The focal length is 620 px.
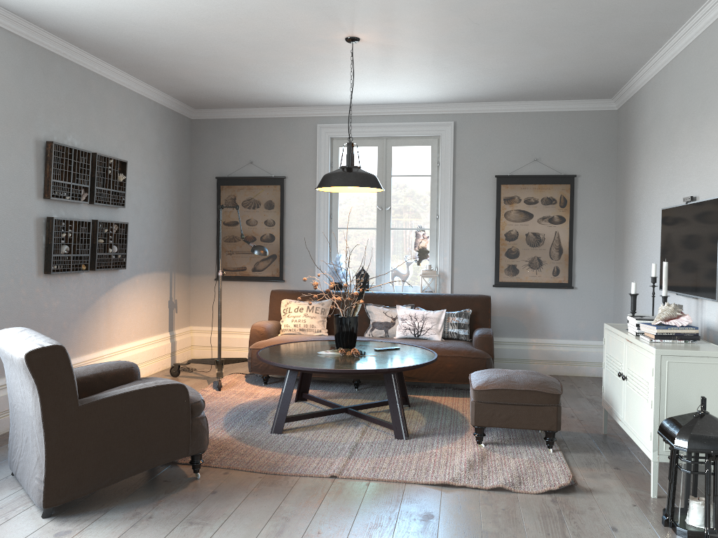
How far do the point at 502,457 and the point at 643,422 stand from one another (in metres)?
0.82

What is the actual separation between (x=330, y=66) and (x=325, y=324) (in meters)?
2.32

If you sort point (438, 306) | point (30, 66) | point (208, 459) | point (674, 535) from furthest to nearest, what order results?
point (438, 306), point (30, 66), point (208, 459), point (674, 535)

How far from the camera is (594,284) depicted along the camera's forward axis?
244 inches

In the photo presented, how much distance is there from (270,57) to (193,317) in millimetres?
3216

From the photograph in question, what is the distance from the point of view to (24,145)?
4.28 metres

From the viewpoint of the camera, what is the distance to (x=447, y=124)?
637 cm

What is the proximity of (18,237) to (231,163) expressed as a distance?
2.89m

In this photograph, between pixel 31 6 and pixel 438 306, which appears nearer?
pixel 31 6

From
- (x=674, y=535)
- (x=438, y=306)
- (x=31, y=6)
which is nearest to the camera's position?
(x=674, y=535)

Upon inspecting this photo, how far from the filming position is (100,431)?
9.57ft

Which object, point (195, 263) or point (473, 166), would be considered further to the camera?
point (195, 263)

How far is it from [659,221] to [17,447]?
4.53 m

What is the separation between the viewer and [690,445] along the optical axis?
105 inches

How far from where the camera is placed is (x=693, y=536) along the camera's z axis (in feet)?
8.84

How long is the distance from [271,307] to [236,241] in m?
1.04

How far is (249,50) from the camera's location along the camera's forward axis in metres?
4.72

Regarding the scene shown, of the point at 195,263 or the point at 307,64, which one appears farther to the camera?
the point at 195,263

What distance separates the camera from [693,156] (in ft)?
13.4

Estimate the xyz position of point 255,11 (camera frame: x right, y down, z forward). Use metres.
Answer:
(-0.66, -1.61, 3.94)

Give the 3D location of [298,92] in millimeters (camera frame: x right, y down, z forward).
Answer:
(-584, -1660, 5989)

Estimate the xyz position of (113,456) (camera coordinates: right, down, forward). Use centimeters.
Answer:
(-117, 91, 296)

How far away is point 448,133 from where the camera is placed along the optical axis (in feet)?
21.0
